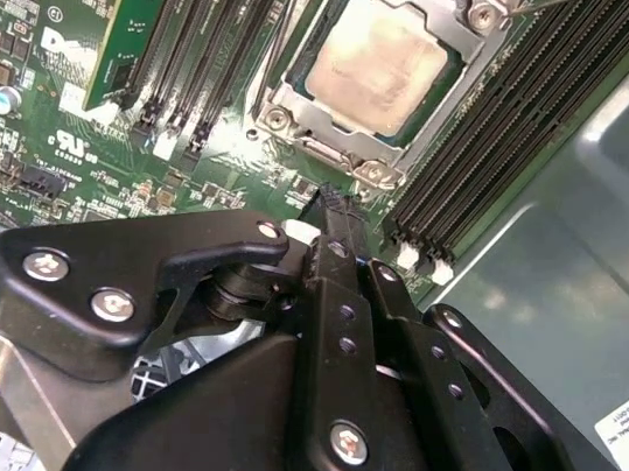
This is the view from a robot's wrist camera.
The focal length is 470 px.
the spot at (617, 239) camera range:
16.4 cm
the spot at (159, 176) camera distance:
20.0 cm
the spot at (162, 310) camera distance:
9.3 cm
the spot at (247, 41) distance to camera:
17.1 cm
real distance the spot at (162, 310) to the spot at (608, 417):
13.5 cm
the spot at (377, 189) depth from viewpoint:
20.8 cm
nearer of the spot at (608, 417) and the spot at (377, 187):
The spot at (608, 417)
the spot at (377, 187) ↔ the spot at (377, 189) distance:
0.4 cm
